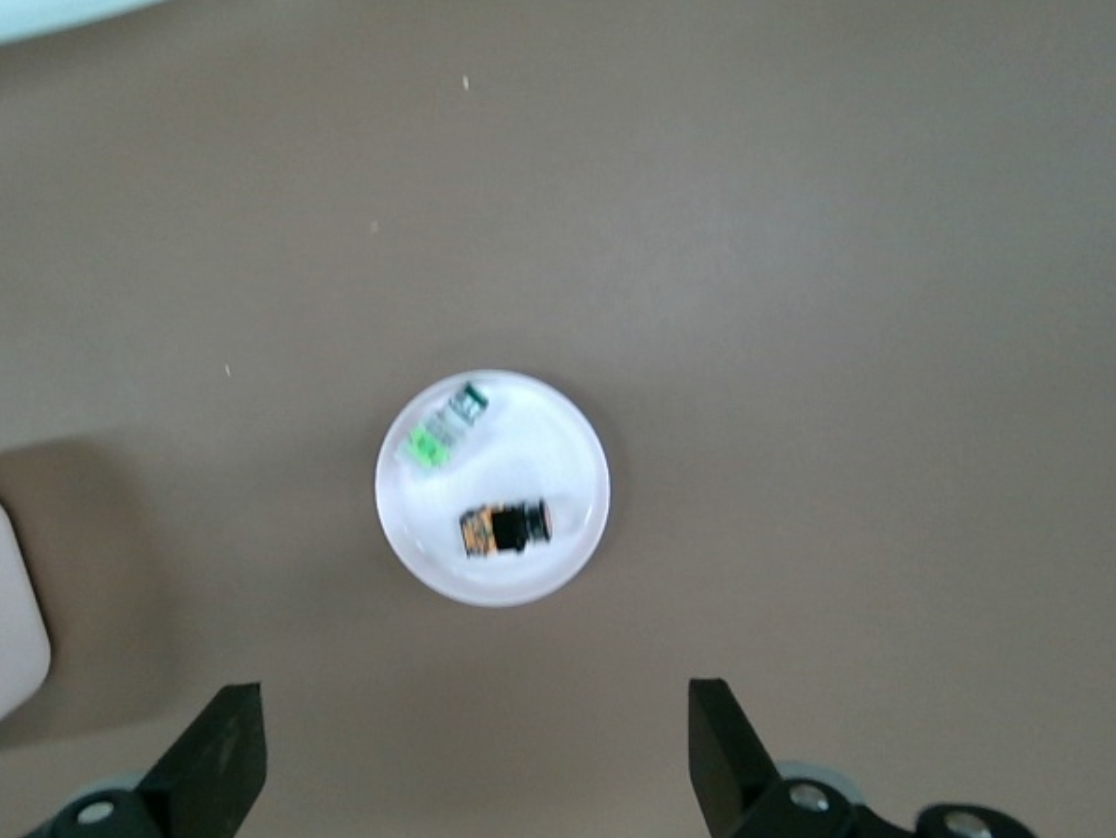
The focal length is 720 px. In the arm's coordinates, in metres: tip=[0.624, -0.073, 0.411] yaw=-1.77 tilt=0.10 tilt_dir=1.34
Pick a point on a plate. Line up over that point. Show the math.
Plate: at (532, 448)
Spot straight below the gripper: (555, 448)
Offset right in the image: about -0.018 m
Offset up in the image: about -0.001 m
Image right, in the arm's axes = (cos(yaw), sin(yaw)) = (cos(-1.77), sin(-1.77)) = (-0.198, -0.980)
Image up, in the arm's axes = (-sin(yaw), cos(yaw)) = (0.980, -0.198)
Move = offset right * image right + offset up * image up = -0.018 * (-0.198, -0.980) + (-0.001) * (0.980, -0.198) = (0.003, 0.018) m
Target = tip + move = (0.624, -0.073) + (0.003, 0.018) = (0.627, -0.055) m
Distance to move = sqrt(0.003^2 + 0.018^2) = 0.018 m
Lined up to begin with (within 0.02 m)? 0.018 < 0.02, so yes
